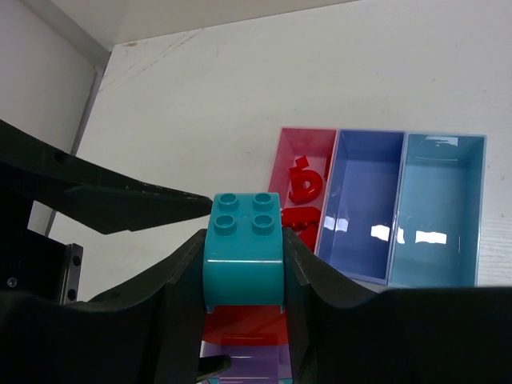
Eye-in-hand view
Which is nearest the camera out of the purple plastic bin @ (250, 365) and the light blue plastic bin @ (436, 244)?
the purple plastic bin
